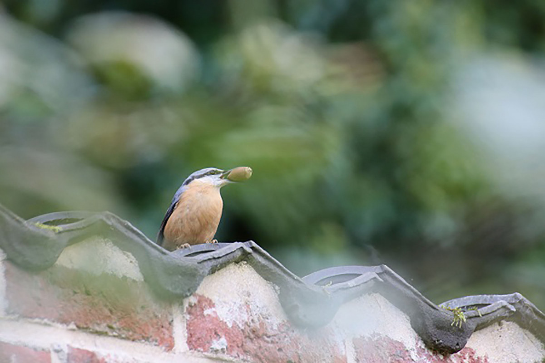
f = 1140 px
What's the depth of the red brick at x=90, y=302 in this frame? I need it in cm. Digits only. 140.3
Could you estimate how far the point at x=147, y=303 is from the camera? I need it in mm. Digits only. 1487
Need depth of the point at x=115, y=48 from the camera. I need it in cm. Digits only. 88.9
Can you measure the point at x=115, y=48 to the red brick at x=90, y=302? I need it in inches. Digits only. 22.9
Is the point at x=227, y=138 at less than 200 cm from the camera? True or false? true
